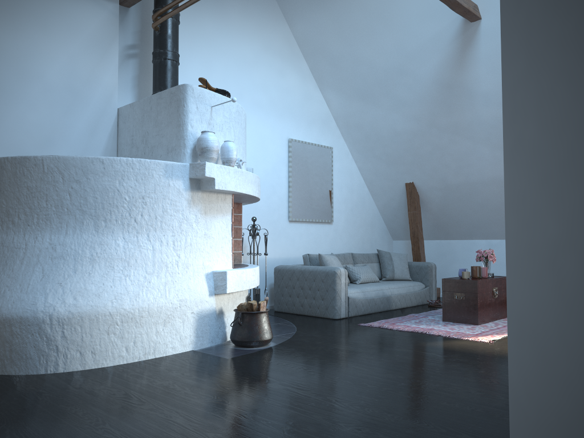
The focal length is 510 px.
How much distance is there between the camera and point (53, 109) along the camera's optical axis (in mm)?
4781

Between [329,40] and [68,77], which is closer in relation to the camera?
[68,77]

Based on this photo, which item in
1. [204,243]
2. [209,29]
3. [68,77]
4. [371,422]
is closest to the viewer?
[371,422]

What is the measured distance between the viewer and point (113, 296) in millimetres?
3781

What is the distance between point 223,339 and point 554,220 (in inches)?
163

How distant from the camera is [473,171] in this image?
7.28 meters

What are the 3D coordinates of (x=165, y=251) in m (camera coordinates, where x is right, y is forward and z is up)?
(-1.04, 4.18, -0.27)

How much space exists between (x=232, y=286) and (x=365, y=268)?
302 centimetres

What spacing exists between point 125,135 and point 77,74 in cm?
72

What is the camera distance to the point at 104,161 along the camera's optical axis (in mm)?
4031

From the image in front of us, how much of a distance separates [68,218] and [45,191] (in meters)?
0.28

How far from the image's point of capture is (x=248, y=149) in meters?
6.76

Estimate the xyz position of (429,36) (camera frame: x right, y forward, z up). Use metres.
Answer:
(1.73, 6.34, 2.28)

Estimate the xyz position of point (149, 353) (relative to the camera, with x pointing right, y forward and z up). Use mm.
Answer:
(-1109, 3925, -1047)

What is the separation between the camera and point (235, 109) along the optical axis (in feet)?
16.4

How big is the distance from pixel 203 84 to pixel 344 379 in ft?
9.62

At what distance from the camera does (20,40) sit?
4595 millimetres

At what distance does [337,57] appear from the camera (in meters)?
7.28

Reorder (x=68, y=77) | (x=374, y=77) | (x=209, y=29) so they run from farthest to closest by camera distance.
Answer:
(x=374, y=77) > (x=209, y=29) > (x=68, y=77)

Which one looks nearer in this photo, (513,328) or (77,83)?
(513,328)

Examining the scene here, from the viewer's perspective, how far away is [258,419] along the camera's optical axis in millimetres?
2575

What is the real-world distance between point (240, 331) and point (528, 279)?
375cm

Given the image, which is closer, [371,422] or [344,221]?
[371,422]
